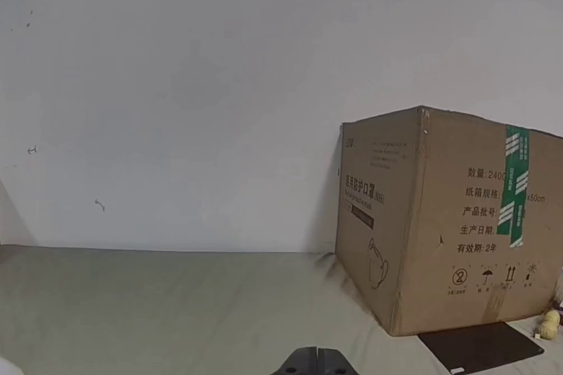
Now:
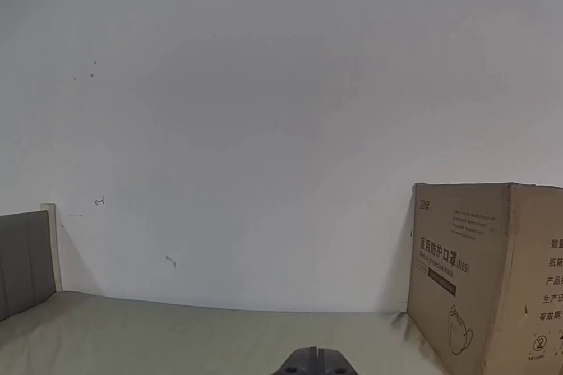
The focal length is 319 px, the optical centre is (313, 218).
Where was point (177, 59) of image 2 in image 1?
[109, 3]
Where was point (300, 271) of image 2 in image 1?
[226, 210]
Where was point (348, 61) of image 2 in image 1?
[278, 2]
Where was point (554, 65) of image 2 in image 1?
[497, 17]
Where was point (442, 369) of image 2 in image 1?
[362, 304]
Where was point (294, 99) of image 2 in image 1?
[221, 38]
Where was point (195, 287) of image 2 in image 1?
[124, 230]
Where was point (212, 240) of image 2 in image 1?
[139, 182]
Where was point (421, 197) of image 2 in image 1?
[347, 135]
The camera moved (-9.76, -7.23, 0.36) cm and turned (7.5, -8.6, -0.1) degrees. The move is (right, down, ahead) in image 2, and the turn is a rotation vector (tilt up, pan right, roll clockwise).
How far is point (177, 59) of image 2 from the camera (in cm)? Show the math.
Same point in image 1: (109, 3)
Lens distortion: too large to triangulate
Depth by eye: about 107.8 cm
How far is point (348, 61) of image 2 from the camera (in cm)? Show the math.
Same point in image 1: (278, 2)
Lens distortion: too large to triangulate
Depth by eye: about 110.1 cm
